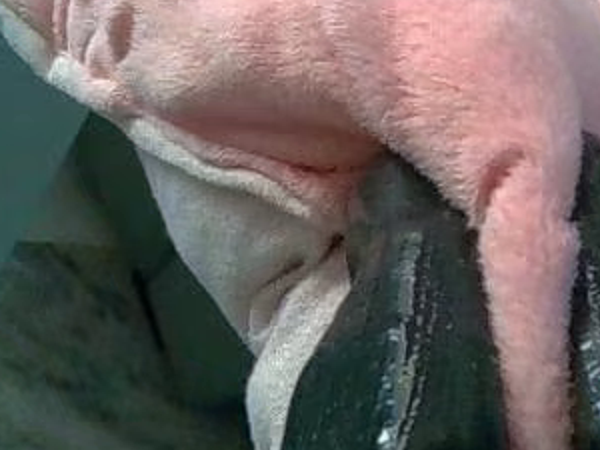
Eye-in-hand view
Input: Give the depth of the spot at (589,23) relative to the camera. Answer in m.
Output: 0.098 metres.
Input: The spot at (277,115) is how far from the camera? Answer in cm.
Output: 10.6 centimetres.
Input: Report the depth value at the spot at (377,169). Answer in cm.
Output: 9.2 centimetres.
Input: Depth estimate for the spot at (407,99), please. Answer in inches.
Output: 3.2 inches.
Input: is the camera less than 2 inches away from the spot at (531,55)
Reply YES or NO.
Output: NO.
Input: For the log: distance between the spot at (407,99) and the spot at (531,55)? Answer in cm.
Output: 1.3 centimetres.
